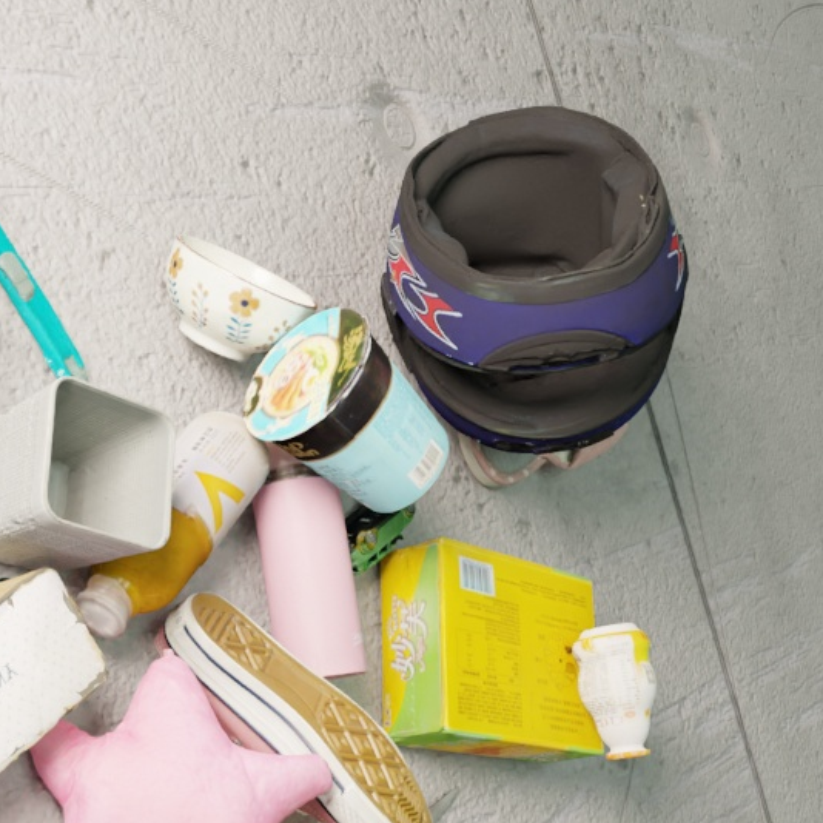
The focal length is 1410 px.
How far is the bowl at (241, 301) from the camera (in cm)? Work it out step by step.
Edges: (174, 243), (313, 313)
Actual size across the line of sight: about 11.3 cm
Apparent size = sqrt((313 - 174)^2 + (313 - 243)^2) = 156 px
Distance from the camera = focal length * actual size / apparent size = 1410 * 11.3 / 156 = 102.1 cm
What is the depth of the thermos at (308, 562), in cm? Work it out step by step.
Edges: (287, 454), (319, 676)
Actual size across the line of sight: about 16.6 cm
Apparent size = sqrt((319 - 287)^2 + (676 - 454)^2) = 224 px
Distance from the camera = focal length * actual size / apparent size = 1410 * 16.6 / 224 = 104.5 cm
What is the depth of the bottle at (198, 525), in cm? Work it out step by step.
Edges: (243, 421), (95, 636)
Actual size across the line of sight: about 17.5 cm
Apparent size = sqrt((243 - 95)^2 + (636 - 421)^2) = 261 px
Distance from the camera = focal length * actual size / apparent size = 1410 * 17.5 / 261 = 94.5 cm
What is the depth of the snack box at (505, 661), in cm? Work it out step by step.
Edges: (381, 623), (595, 623)
Actual size across the line of sight: about 17.6 cm
Apparent size = 595 - 381 = 214 px
Distance from the camera = focal length * actual size / apparent size = 1410 * 17.6 / 214 = 116.0 cm
